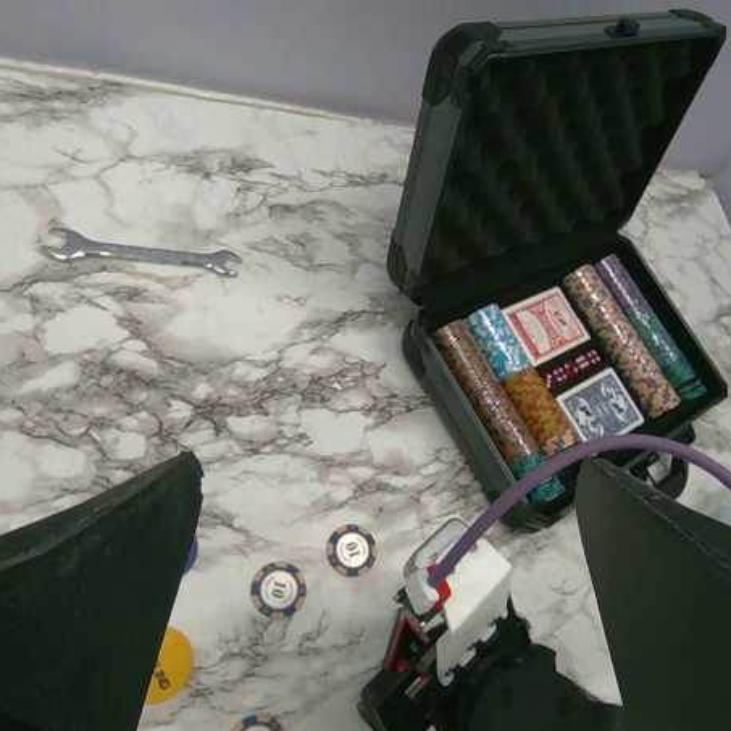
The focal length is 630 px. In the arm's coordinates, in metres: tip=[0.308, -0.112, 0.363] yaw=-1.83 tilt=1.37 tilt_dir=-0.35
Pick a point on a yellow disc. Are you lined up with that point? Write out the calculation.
Yellow disc: pixel (175, 665)
Spot straight below the gripper: (199, 632)
Gap right in the image ≈ -0.013 m
Gap up in the image ≈ -0.022 m
Image right, in the arm's axes = (cos(yaw), sin(yaw)) = (cos(-1.83), sin(-1.83)) = (-0.256, -0.967)
Image up, in the arm's axes = (-sin(yaw), cos(yaw)) = (0.967, -0.256)
Move = gap right × image right + gap up × image up = -0.013 × (-0.256, -0.967) + (-0.022) × (0.967, -0.256) = (-0.018, 0.018) m
Goal = tip + move = (0.308, -0.112) + (-0.018, 0.018) = (0.290, -0.094) m
Distance to move = √((-0.018)² + 0.018²) = 0.025 m
Lined up (within 0.02 m)? 0.025 ≥ 0.02, so no
